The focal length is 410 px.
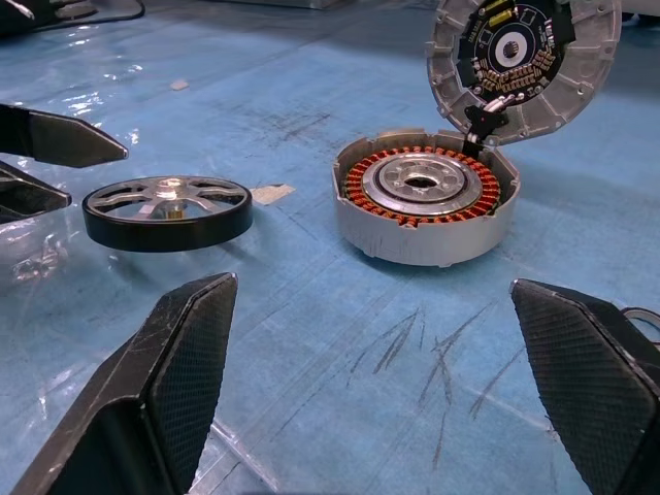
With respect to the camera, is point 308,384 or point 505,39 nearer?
point 308,384

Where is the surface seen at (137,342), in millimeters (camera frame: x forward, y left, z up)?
(70, 32, -16)

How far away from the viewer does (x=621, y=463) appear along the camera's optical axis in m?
0.064

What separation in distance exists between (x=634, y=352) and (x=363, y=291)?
0.126 meters

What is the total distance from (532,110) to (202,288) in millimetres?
188

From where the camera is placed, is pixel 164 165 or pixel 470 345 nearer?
pixel 470 345

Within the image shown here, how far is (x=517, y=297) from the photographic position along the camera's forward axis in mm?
101

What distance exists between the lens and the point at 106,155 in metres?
0.233

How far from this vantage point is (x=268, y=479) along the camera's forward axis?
0.130m

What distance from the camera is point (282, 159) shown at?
0.292 meters

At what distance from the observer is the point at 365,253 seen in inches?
7.72

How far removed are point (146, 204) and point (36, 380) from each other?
8.7 cm

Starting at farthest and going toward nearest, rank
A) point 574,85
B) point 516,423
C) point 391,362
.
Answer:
point 574,85 > point 391,362 > point 516,423

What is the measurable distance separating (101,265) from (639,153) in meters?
0.331

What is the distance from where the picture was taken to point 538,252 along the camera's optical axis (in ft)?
0.647

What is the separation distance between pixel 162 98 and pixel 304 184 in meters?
0.240

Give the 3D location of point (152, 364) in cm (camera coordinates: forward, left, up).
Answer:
(6.5, 2.7, -1.8)

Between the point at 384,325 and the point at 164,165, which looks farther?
the point at 164,165

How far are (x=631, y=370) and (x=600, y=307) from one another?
1.7cm

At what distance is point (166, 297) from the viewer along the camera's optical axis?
3.20 inches

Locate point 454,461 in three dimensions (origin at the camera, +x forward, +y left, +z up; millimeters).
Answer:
(129, -41, -67)

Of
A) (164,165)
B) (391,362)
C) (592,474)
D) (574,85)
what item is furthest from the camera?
(164,165)

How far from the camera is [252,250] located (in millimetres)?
216
